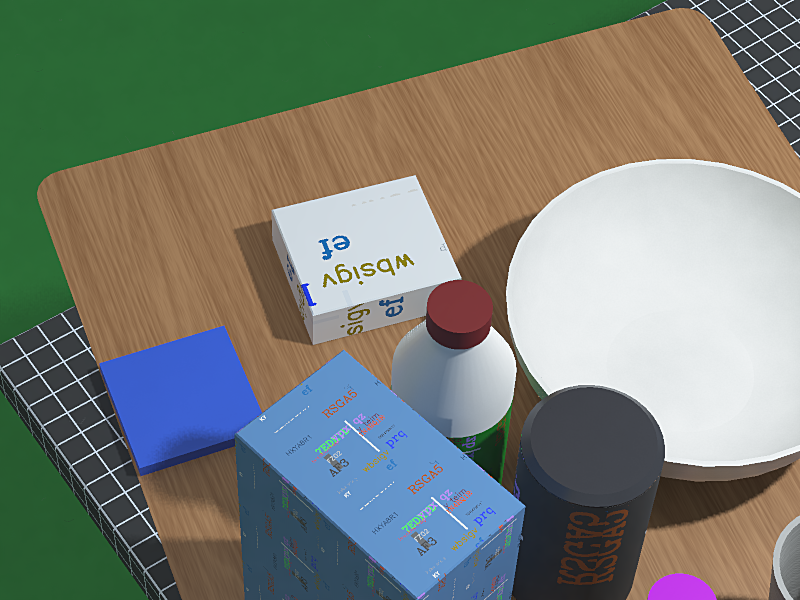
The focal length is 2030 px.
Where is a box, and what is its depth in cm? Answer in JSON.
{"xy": [362, 257], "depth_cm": 110.0}
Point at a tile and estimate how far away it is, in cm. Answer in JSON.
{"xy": [180, 399], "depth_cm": 106.6}
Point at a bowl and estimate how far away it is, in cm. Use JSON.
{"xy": [672, 307], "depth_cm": 111.7}
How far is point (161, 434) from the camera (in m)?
1.05
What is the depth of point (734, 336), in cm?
110.7
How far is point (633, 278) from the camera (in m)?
1.12
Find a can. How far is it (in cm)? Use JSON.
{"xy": [585, 493], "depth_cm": 90.6}
